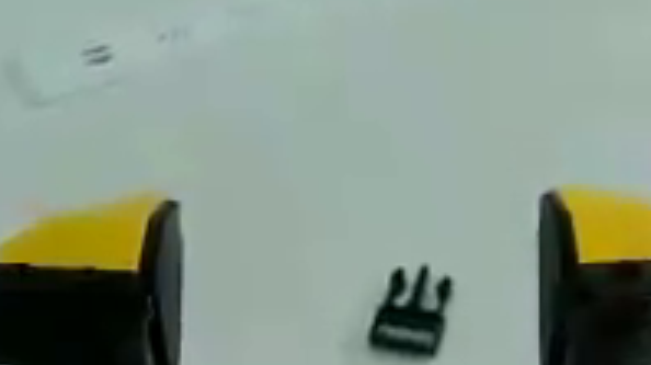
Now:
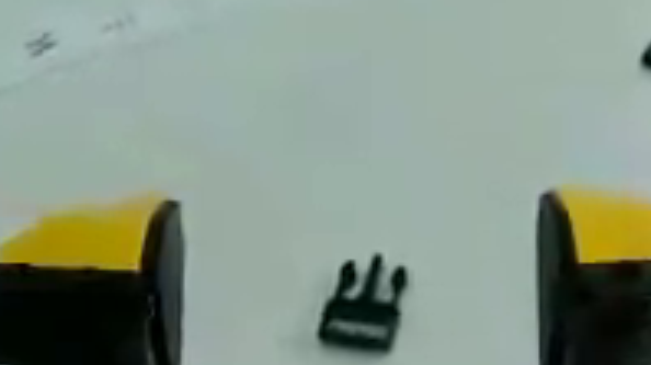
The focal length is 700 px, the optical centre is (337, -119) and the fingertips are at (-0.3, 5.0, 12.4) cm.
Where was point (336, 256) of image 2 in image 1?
[386, 265]
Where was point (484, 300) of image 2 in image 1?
[520, 309]
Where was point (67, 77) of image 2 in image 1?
[122, 88]
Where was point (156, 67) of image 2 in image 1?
[203, 77]
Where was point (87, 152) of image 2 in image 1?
[128, 161]
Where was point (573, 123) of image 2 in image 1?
[608, 139]
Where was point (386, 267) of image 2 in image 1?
[432, 277]
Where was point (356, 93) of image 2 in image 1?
[399, 107]
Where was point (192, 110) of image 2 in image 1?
[240, 121]
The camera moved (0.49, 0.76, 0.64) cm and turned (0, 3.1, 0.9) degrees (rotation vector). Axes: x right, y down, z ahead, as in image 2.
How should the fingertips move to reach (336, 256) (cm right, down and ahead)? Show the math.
In image 1: (386, 265)
Lens distortion: too large to triangulate
Depth by eye ~ 18.6 cm
Right of the camera ~ 0.0 cm
Down from the camera ~ 11.1 cm
From the fingertips = (right, down, depth) - fingertips = (0.0, 11.1, 18.6) - (-0.3, 5.0, 12.4) = (0.3, 6.1, 6.2) cm
Between the fingers? no
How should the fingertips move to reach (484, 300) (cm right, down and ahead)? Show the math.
In image 1: (520, 309)
Lens distortion: too large to triangulate
Depth by eye ~ 16.6 cm
Right of the camera ~ 4.1 cm
Down from the camera ~ 11.6 cm
From the fingertips = (right, down, depth) - fingertips = (4.1, 11.6, 16.6) - (-0.3, 5.0, 12.4) = (4.4, 6.6, 4.2) cm
Between the fingers? no
